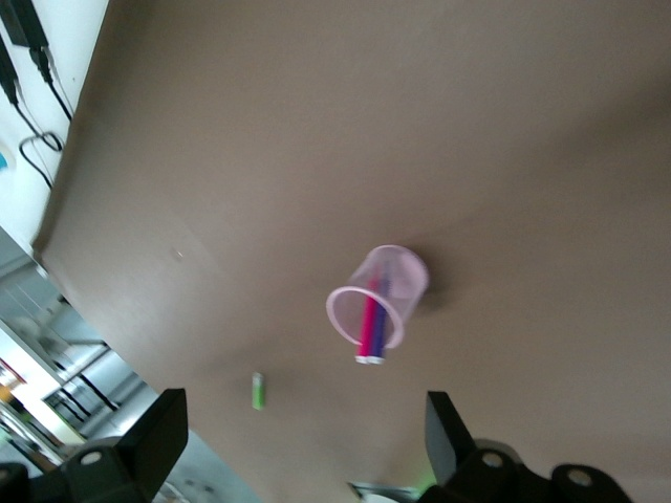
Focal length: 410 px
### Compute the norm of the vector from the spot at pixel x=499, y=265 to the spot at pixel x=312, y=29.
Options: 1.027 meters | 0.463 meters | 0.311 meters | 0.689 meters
0.311 meters

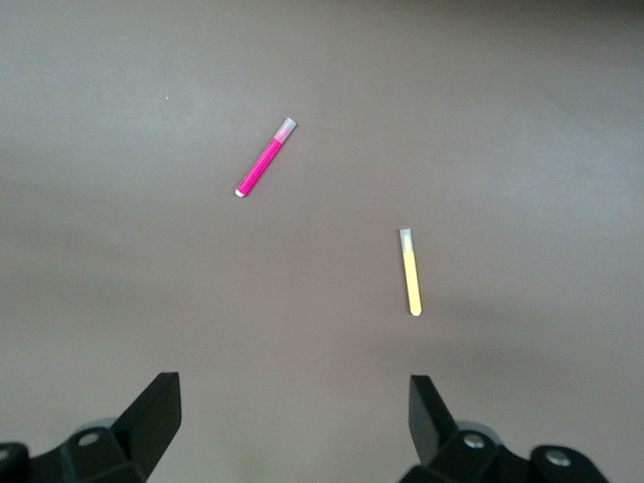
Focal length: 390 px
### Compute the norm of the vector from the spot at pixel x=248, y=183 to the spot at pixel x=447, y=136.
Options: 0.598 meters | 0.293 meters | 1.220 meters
0.293 meters

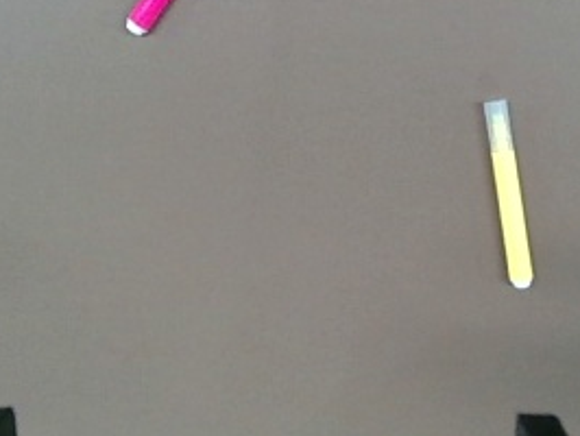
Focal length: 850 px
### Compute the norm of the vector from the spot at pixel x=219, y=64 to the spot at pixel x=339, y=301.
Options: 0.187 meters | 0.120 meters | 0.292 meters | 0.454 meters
0.187 meters

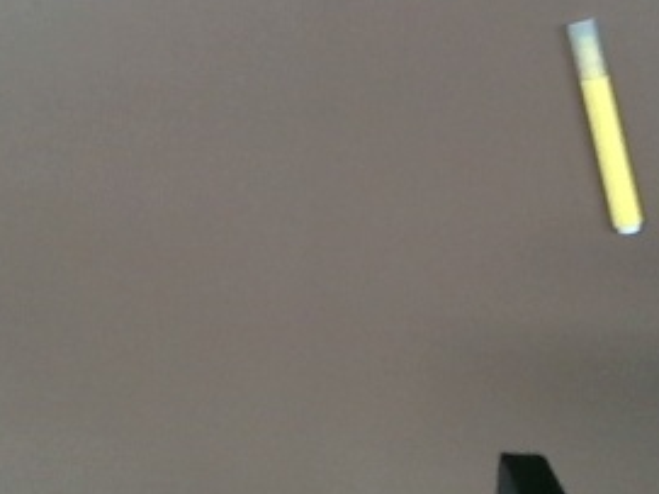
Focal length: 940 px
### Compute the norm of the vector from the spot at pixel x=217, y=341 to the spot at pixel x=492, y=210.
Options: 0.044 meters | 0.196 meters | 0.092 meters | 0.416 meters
0.196 meters

